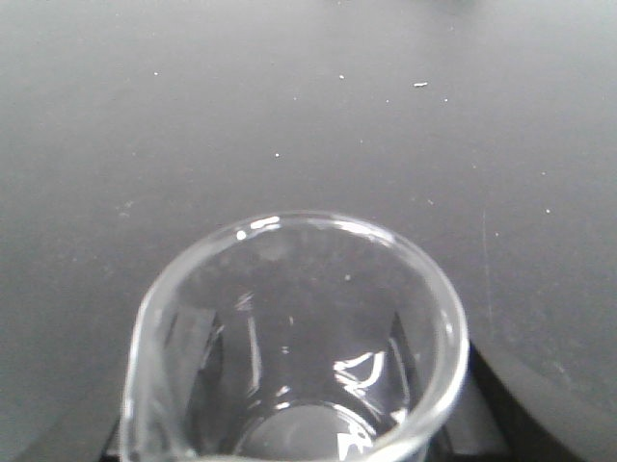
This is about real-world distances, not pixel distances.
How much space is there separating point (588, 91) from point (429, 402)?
0.28m

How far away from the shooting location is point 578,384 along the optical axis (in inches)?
5.28

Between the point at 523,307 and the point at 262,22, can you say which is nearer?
the point at 523,307

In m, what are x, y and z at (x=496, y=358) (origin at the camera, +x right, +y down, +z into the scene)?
(0.035, 0.027, 0.090)

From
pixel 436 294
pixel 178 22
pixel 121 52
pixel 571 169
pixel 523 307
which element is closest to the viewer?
pixel 436 294

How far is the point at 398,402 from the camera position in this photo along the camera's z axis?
0.11 metres

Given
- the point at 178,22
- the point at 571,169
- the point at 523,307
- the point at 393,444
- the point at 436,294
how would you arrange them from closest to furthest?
the point at 393,444, the point at 436,294, the point at 523,307, the point at 571,169, the point at 178,22

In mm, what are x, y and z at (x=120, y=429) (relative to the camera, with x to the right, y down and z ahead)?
(-29, 34, 75)

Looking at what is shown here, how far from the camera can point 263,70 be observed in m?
0.30

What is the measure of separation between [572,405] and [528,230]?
125 mm

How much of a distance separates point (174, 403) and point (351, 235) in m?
0.05

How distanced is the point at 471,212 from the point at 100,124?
183 mm

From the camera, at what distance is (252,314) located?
113 millimetres

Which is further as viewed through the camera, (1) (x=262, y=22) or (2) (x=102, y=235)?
(1) (x=262, y=22)

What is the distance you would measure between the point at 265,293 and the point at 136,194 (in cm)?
10.9

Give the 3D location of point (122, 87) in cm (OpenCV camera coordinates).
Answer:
(-10.6, -7.3, 27.6)

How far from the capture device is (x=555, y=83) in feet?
0.99

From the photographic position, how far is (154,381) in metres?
0.09

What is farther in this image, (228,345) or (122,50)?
(122,50)

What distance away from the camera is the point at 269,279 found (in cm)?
11.3

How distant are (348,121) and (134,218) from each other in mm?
123

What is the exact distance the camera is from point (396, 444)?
6.9 cm

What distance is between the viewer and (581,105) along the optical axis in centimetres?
27.9
